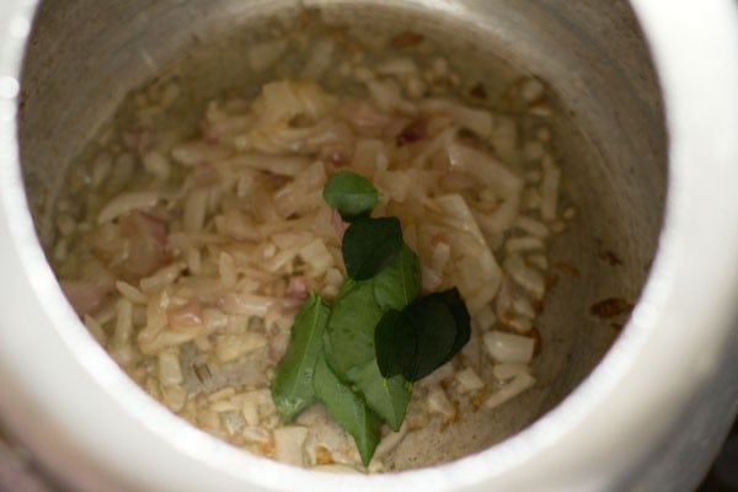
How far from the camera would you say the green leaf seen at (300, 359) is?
396 mm
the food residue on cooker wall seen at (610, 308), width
5 mm
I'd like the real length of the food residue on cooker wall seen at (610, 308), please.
11 mm
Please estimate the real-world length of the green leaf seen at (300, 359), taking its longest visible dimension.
31 mm
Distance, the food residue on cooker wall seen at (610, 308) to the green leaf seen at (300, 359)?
89 mm
